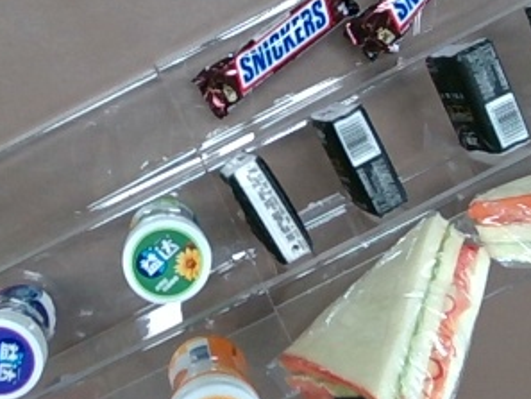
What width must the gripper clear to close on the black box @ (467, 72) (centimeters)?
4.6 cm or so.
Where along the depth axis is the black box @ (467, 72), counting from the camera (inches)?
Depth: 17.6 in.
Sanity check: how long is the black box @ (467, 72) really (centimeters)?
Probably 7.7 cm.
